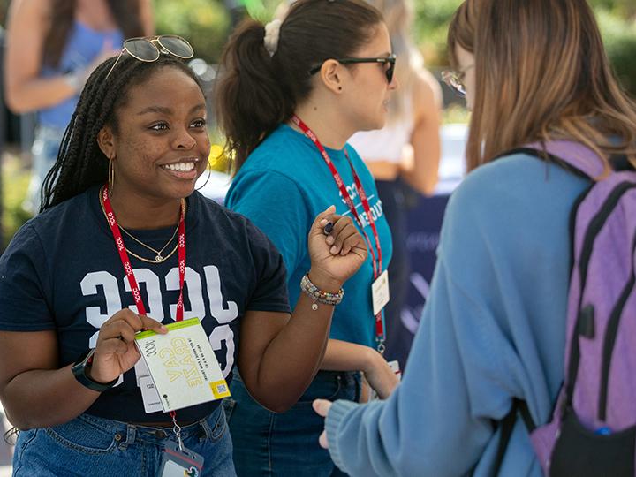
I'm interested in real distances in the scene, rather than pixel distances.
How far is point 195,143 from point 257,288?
1.18ft

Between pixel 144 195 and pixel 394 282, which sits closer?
pixel 144 195

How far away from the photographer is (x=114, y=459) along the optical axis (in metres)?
2.47

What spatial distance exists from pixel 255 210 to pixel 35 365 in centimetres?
72

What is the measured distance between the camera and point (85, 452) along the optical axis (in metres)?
2.47

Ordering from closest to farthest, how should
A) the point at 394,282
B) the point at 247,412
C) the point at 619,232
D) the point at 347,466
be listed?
the point at 619,232
the point at 347,466
the point at 247,412
the point at 394,282

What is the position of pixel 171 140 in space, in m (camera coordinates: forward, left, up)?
(2.56, 0.31, 0.21)

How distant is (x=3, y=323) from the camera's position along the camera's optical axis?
241cm

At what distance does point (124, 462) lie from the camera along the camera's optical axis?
248 centimetres

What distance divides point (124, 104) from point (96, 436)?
27.6 inches

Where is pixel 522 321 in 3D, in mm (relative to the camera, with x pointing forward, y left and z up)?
(1968, -335, -137)

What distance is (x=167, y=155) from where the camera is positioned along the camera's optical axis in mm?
2549

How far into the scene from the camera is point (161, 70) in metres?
2.61

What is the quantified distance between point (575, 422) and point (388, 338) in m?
2.72

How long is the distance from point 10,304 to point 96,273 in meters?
0.18

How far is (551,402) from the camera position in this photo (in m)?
2.00

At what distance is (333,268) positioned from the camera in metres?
2.63

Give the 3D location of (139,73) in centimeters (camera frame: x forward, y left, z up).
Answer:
(259, 38, 35)

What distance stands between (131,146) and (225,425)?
0.66m

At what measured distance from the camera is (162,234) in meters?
2.57

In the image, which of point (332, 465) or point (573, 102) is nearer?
point (573, 102)

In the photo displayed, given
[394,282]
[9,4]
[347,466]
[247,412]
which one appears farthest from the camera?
[9,4]

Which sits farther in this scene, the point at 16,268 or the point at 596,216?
the point at 16,268
